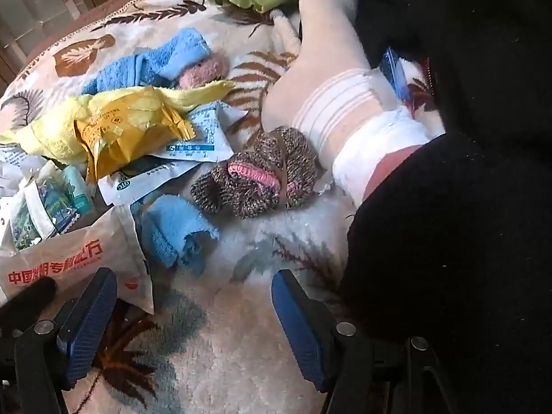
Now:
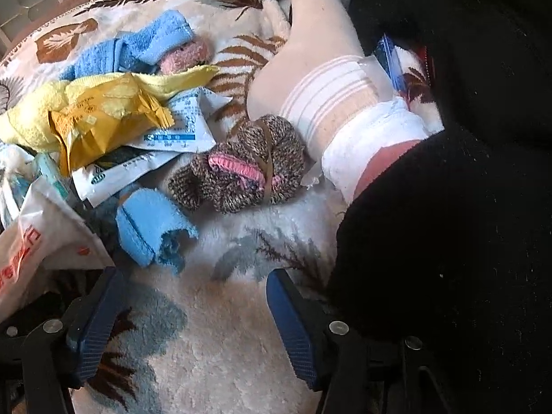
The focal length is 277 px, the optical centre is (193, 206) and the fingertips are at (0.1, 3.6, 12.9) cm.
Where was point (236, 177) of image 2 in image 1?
[253, 184]
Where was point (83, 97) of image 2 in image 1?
[108, 108]
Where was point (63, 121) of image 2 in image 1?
[90, 131]
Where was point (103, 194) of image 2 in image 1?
[128, 200]
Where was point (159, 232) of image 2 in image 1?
[183, 234]
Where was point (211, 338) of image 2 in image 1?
[230, 336]
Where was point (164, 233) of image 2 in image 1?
[187, 234]
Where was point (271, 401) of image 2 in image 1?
[287, 397]
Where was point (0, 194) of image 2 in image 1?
[23, 201]
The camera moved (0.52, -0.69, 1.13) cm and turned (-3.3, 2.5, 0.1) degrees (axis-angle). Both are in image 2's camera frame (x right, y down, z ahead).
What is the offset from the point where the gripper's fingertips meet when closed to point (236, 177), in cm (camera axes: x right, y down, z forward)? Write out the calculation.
Match in image 1: (253, 184)
Lens distortion: small
Corrected for the turn = (253, 184) rotated by (3.3, -2.5, -0.1) degrees = (241, 168)
Shift in y = 168 - 177 = -9 px, too small to triangulate
Depth ≈ 15.2 cm
Right of the camera = (x - centre x) * depth / focal length = (236 - 193) * 15.2 / 277 = 2.4 cm
Down from the camera = (y - centre y) * depth / focal length = (177 - 206) * 15.2 / 277 = -1.6 cm
Offset = (right, down, depth) - fingertips = (2.4, -1.6, 15.2) - (0.1, 3.6, 12.9) = (2.3, -5.2, 2.3) cm
Between the fingers? no
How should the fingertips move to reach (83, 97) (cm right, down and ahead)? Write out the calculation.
Match in image 1: (108, 108)
Lens distortion: too large to triangulate
Depth ≈ 16.3 cm
Right of the camera ≈ -7.3 cm
Down from the camera ≈ -7.3 cm
Offset = (right, down, depth) - fingertips = (-7.3, -7.3, 16.3) - (0.1, 3.6, 12.9) = (-7.4, -10.9, 3.4) cm
Between the fingers? no
